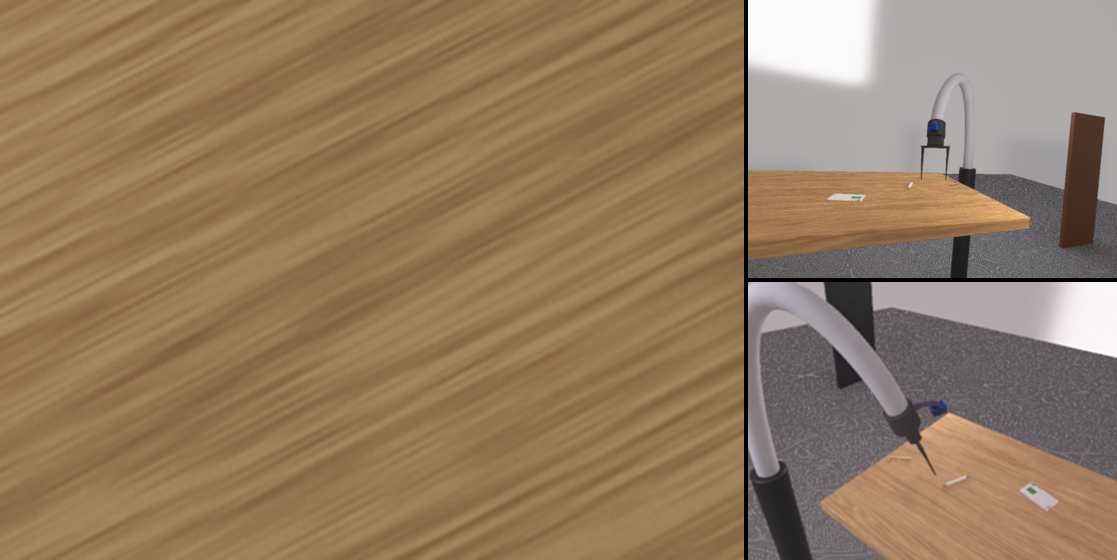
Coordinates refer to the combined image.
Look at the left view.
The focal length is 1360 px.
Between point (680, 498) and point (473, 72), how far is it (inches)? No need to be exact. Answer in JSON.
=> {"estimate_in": 3}
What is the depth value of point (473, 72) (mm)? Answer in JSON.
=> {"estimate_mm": 220}
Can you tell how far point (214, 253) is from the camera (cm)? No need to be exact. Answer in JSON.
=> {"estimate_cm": 22}
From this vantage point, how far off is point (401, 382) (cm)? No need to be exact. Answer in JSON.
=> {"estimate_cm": 21}
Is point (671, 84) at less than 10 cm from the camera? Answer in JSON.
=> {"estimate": false}
